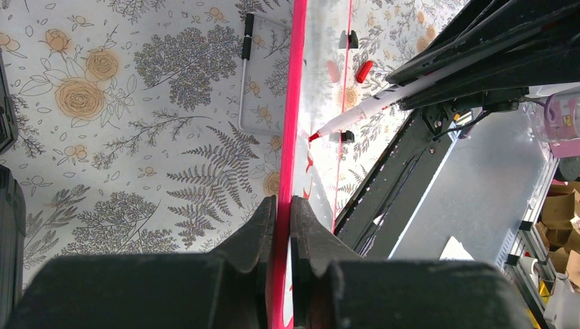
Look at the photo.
* **Euclidean distance to the marker at pixel x=383, y=103 from fingertips:** 0.078 metres
